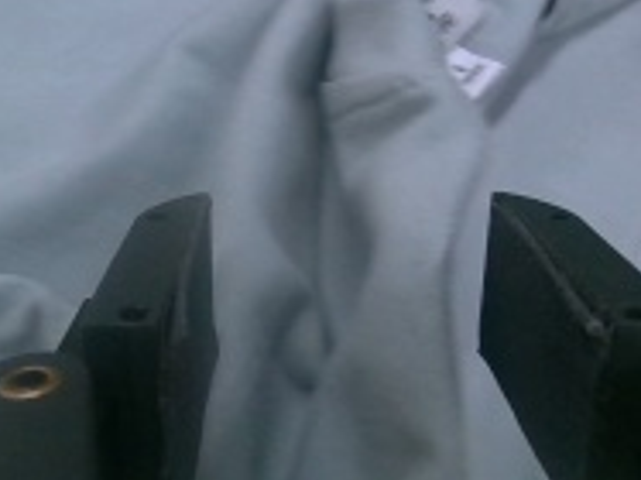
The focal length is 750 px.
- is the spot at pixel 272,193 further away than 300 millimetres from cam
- no
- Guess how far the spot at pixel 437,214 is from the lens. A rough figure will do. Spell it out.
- one hundred fifty millimetres
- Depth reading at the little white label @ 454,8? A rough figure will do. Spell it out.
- two hundred thirty-two millimetres
